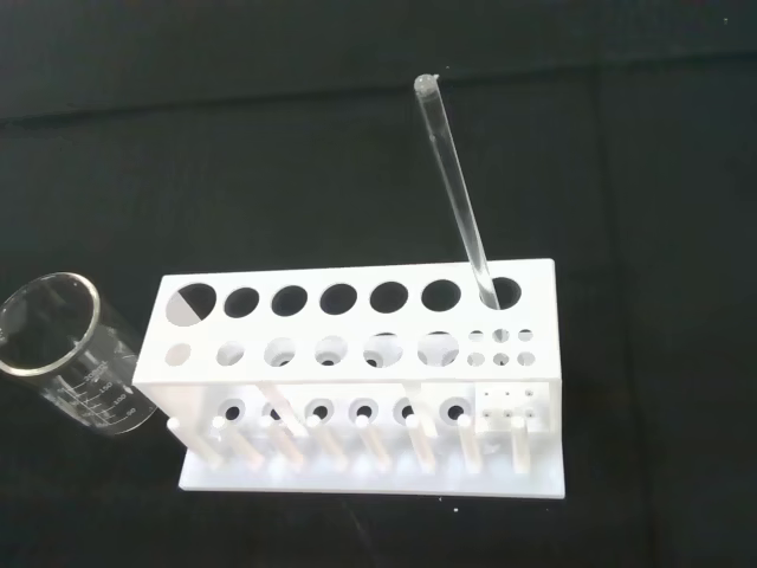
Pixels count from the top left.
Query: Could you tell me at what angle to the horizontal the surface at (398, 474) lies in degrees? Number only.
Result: 12
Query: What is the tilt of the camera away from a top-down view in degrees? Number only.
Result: 36
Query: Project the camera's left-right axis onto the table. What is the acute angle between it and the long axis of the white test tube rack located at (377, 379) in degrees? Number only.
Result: 5
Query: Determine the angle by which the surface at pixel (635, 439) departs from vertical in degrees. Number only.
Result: 90
